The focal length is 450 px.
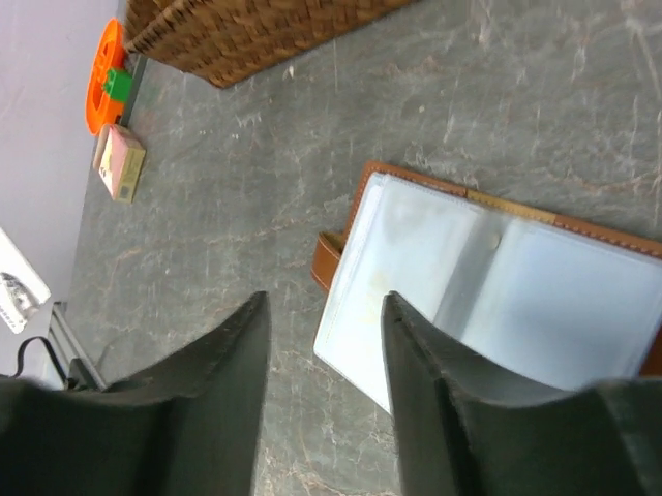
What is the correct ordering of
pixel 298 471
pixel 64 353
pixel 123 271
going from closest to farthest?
pixel 298 471
pixel 123 271
pixel 64 353

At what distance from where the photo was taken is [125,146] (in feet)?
1.60

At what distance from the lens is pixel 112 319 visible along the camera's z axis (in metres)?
0.52

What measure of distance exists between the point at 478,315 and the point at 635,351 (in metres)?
0.05

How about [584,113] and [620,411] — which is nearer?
[620,411]

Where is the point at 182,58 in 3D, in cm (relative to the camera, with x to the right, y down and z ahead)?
(-10.6, -13.5, 31.8)

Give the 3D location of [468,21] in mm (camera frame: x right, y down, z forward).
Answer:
(61, -100, 197)

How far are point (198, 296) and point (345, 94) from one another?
0.20m

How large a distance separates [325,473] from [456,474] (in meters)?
0.19

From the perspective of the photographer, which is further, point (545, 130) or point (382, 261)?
point (382, 261)

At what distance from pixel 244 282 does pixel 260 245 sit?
30 millimetres

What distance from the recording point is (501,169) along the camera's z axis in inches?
6.99

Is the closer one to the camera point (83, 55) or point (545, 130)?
point (545, 130)

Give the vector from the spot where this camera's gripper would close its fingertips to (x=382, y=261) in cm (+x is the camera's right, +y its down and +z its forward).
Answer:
(2.4, -1.1, 5.1)

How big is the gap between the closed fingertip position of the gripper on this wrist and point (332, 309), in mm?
71

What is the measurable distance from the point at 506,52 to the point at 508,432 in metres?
0.17

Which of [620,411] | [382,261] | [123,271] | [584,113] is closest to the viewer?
[620,411]

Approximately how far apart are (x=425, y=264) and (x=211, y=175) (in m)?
0.24

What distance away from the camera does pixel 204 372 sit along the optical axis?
3.23 inches

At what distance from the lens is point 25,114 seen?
68.3cm

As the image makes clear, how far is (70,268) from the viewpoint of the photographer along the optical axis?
2.512ft

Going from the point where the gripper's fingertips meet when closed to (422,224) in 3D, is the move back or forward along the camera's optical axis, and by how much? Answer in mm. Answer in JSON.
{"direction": "forward", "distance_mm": 37}

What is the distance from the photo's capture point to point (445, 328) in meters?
0.17

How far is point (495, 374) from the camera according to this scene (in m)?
0.08

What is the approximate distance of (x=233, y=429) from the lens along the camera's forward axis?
0.307 ft

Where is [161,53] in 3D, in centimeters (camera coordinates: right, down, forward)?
(-12.0, -13.8, 31.5)

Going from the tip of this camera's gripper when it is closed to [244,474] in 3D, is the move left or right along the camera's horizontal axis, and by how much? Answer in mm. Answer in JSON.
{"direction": "left", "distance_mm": 19}
